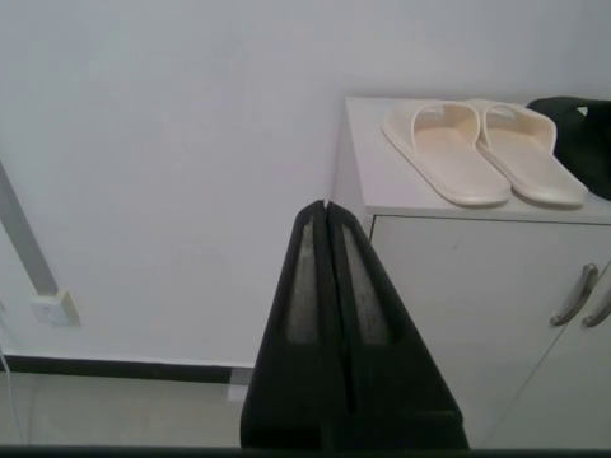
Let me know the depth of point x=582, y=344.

Around 42.4 centimeters.

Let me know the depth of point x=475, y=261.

Around 34.6 centimeters.

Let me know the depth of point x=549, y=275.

Around 36.1 centimeters.

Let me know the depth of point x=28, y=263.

Around 64.3 centimeters.

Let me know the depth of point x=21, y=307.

Around 72.5 centimeters.

